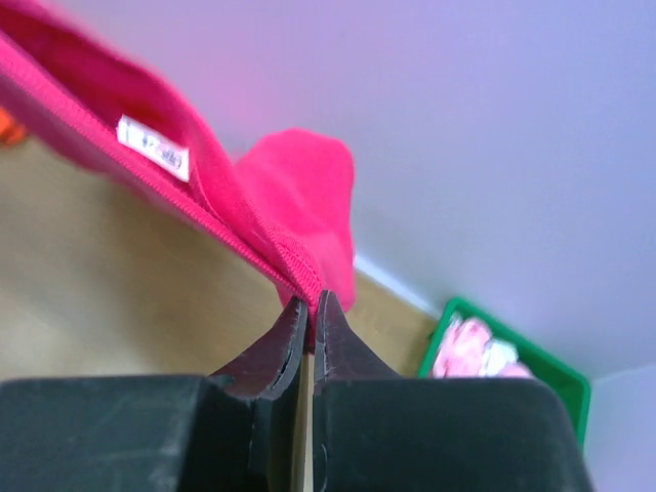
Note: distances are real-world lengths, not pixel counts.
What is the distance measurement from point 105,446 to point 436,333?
61.2 cm

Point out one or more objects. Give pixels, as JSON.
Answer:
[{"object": "small white label", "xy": [155, 149]}]

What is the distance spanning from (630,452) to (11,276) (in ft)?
2.59

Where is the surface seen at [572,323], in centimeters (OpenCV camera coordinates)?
(35.0, 10.7, 58.0)

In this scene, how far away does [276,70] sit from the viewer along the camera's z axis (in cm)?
50.4

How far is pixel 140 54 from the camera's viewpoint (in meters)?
0.60

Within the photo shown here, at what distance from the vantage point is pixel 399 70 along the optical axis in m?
0.43

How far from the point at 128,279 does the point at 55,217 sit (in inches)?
5.54

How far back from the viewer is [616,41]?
0.32m

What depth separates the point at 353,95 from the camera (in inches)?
18.87

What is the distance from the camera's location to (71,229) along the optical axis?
563 mm

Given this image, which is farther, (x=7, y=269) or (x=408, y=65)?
(x=7, y=269)

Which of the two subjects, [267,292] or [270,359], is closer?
[270,359]

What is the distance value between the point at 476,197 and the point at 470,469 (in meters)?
0.51

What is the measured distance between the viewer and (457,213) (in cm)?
53.4

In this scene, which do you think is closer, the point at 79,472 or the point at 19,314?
the point at 79,472

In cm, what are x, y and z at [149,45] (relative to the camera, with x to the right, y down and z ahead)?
(-25.9, -29.2, 57.5)

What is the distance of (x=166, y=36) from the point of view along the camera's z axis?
547mm
